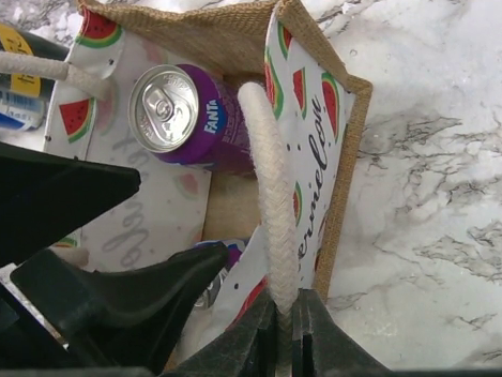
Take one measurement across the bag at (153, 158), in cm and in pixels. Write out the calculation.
Physical size ≈ 20.9 cm
Edge pixels: (45, 135), (345, 201)
Size in the image = √((345 - 45)² + (201 - 135)²) = 307 px
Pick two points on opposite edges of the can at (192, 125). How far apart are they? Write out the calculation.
Physical size ≈ 5.9 cm
Edge pixels: (186, 164), (203, 71)
Size in the image = √((203 - 186)² + (164 - 71)²) = 95 px
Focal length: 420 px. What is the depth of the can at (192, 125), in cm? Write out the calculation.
Depth = focal length · physical size / size in the image = 420 · 5.9 / 95 = 26.1 cm
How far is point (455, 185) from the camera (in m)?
0.31
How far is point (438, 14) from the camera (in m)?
0.31
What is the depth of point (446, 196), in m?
0.31
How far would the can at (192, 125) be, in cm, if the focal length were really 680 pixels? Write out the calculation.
Depth = focal length · physical size / size in the image = 680 · 5.9 / 95 = 42.2 cm
